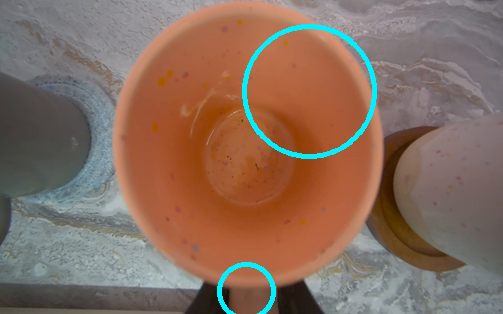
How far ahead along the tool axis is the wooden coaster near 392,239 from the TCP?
35 mm.

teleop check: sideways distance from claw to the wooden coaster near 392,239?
114 mm right.

